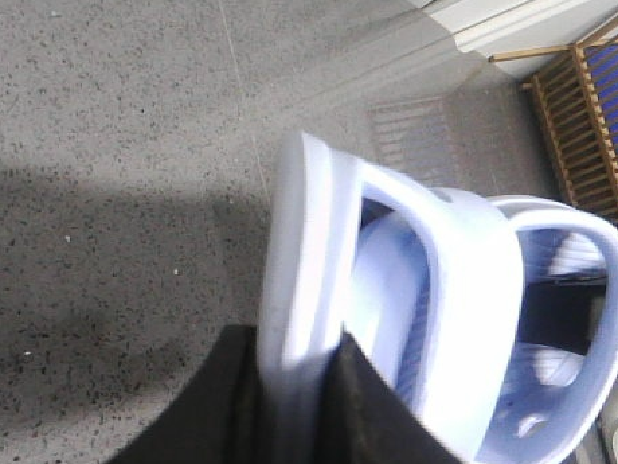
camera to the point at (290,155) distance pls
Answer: roughly 128 mm
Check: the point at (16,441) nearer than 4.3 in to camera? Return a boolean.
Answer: false
